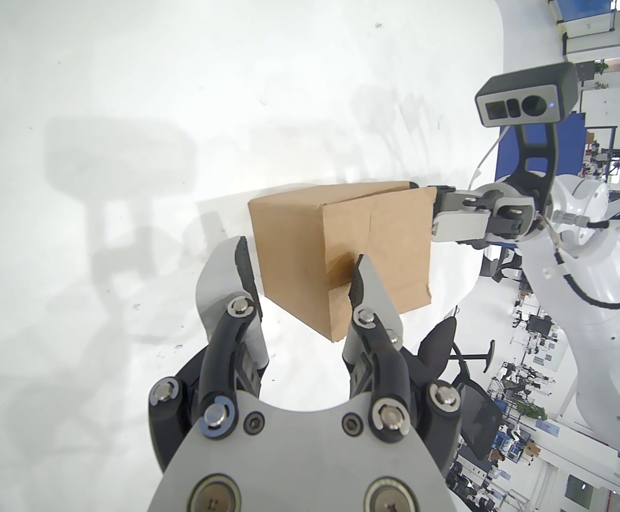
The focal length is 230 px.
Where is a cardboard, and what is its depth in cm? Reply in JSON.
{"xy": [311, 235], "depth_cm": 12.6}
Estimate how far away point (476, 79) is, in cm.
35.3
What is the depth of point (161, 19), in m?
0.114
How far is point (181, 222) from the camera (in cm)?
14.6
